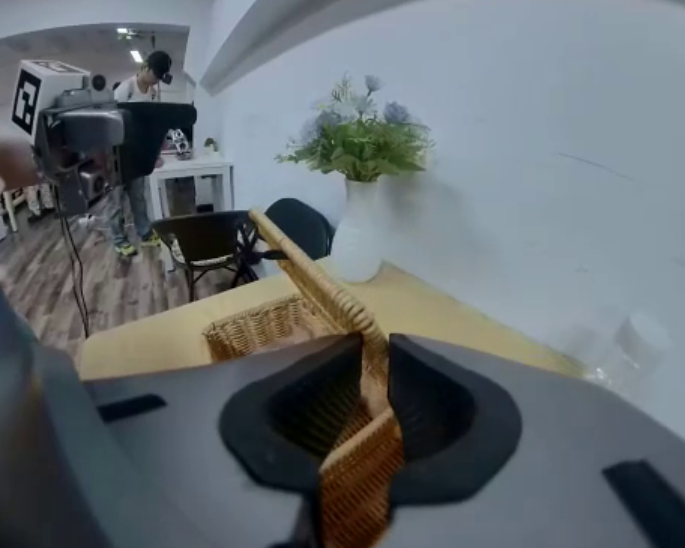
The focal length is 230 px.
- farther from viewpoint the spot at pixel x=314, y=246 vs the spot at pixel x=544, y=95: The spot at pixel x=314, y=246
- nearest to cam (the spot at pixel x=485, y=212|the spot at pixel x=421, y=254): The spot at pixel x=485, y=212
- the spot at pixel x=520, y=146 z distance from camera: 23.3 cm
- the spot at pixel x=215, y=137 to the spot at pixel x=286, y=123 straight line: 171.1 cm
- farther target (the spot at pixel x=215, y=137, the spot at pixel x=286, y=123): The spot at pixel x=215, y=137
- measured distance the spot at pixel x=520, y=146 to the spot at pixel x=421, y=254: 27.3 cm
